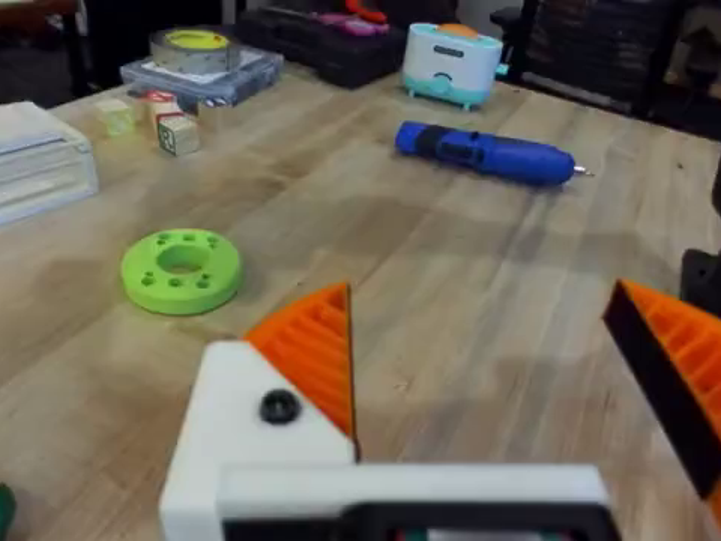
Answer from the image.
the point at [111, 454] depth	301 millimeters
the point at [111, 344] depth	364 millimeters
the point at [367, 199] depth	562 millimeters
the point at [711, 356] depth	132 millimeters
the screwdriver at [487, 151] depth	616 millimeters
the point at [271, 304] depth	416 millimeters
the lime-green disc at [182, 271] range from camera	431 millimeters
